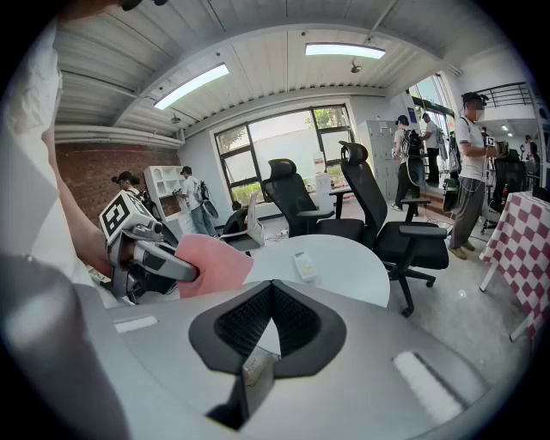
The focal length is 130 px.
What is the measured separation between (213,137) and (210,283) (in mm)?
3809

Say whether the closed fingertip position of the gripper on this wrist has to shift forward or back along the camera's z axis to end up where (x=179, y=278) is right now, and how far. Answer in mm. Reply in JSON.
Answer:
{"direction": "forward", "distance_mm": 46}

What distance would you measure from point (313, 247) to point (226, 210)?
3.19 meters

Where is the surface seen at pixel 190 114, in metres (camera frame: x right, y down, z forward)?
(-1.861, -2.318, 2.130)

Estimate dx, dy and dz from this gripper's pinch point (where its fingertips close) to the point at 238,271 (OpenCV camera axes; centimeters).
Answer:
(-4.9, 3.1, 8.7)

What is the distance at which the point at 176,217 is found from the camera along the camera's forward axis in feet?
7.22

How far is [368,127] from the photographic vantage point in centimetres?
201.4

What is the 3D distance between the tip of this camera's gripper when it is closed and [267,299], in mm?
17

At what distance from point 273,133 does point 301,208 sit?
2.76 meters

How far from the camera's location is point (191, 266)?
0.544 feet

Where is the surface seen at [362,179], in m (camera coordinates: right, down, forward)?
(0.560, -0.252, 0.715)

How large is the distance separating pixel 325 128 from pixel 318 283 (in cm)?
360.1

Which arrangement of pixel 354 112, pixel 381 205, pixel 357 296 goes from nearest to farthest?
pixel 357 296
pixel 381 205
pixel 354 112

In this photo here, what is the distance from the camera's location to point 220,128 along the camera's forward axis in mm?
2792

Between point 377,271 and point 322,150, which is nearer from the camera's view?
point 377,271

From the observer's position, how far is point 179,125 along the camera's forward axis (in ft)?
7.60

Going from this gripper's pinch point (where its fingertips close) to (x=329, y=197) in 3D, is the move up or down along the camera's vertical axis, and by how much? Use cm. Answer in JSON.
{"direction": "up", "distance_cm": 51.1}

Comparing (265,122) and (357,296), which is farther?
(265,122)

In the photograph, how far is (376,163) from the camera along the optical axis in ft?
7.28

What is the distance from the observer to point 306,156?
3.01m

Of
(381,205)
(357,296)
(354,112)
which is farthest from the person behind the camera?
(354,112)

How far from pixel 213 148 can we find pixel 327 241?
11.448 ft

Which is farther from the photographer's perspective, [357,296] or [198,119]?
[198,119]

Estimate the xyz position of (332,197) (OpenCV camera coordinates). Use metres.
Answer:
(1.245, -0.462, 2.629)

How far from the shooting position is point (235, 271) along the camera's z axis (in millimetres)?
190

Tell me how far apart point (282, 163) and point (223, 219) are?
277.9 centimetres

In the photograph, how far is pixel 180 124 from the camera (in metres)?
2.30
